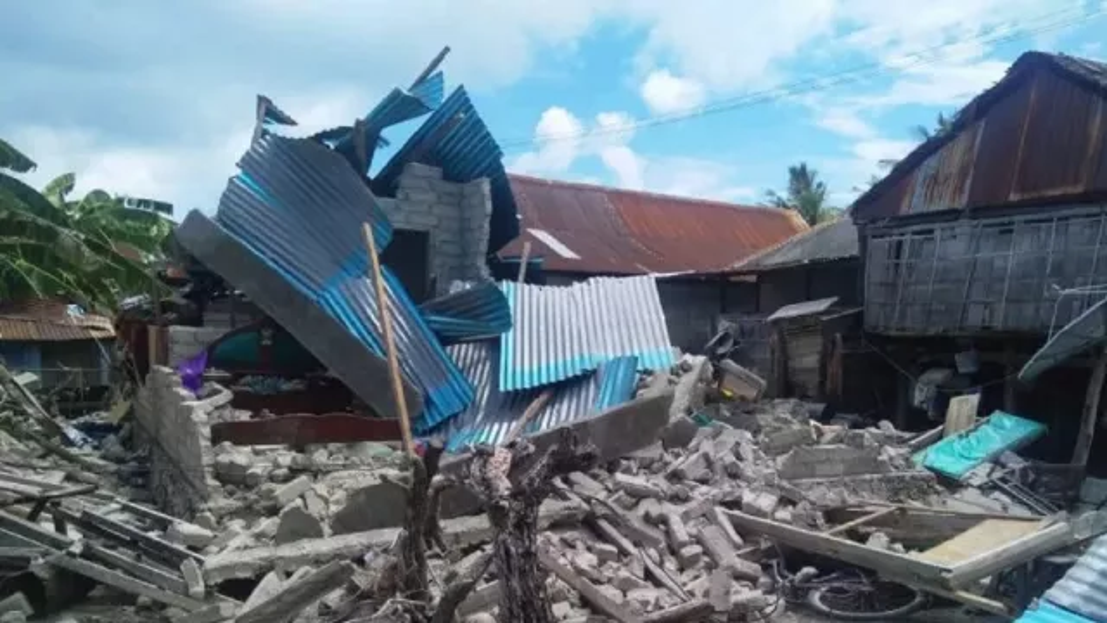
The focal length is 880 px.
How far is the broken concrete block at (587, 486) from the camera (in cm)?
837.5
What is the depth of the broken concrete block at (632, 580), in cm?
707.8
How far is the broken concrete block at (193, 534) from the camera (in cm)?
711.3
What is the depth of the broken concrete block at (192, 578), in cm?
631.2
